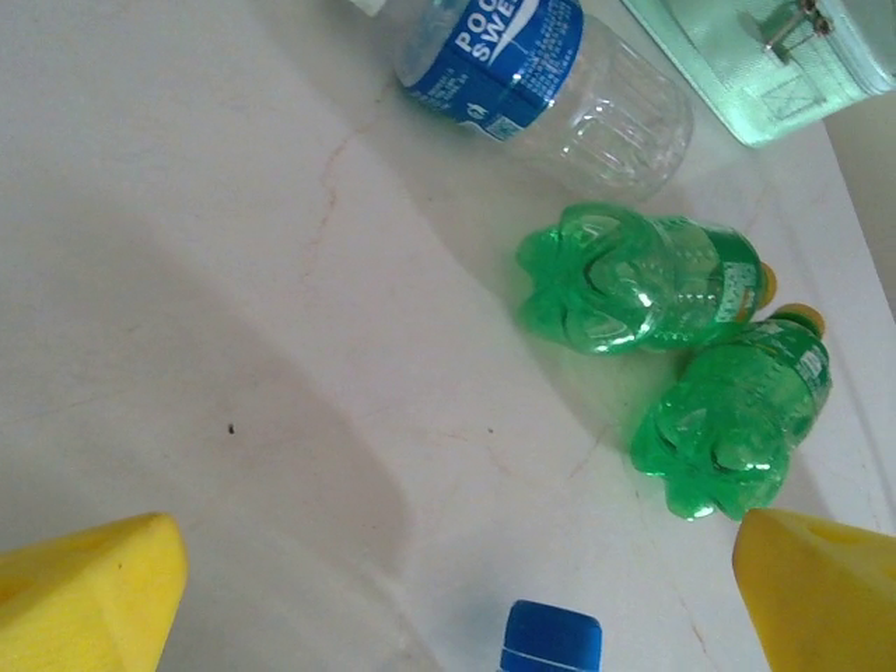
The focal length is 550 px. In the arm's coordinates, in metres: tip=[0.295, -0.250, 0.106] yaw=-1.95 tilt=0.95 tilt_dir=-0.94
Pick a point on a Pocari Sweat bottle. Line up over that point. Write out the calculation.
Pocari Sweat bottle: pixel (534, 73)
Going straight down, the gripper lands at: (280, 529)
Offset right in the picture: about 0.060 m
Offset up in the picture: about 0.155 m
Picture right, in the arm's axes = (cos(yaw), sin(yaw)) = (cos(-1.95), sin(-1.95)) = (-0.370, -0.929)
Picture up, in the arm's axes = (-sin(yaw), cos(yaw)) = (0.929, -0.370)
Move = offset right * picture right + offset up * picture up = 0.060 * (-0.370, -0.929) + 0.155 * (0.929, -0.370) = (0.122, -0.113) m
Goal = tip + move = (0.295, -0.250) + (0.122, -0.113) = (0.417, -0.363) m
Length of the move = sqrt(0.122^2 + (-0.113)^2) = 0.166 m
Lined up before moving (within 0.02 m)? 0.166 >= 0.02, so no
